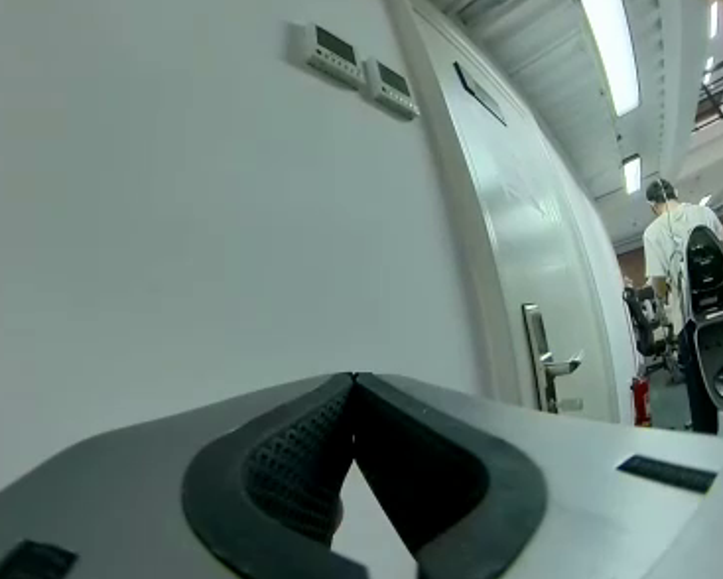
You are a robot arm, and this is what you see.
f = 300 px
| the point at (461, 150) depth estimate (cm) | 44 |
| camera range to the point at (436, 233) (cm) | 38 |
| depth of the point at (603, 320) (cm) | 118 |
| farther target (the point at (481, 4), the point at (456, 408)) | point at (481, 4) |
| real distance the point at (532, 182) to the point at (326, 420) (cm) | 106 |
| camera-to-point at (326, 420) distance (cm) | 9 |
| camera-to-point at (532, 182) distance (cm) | 88 |
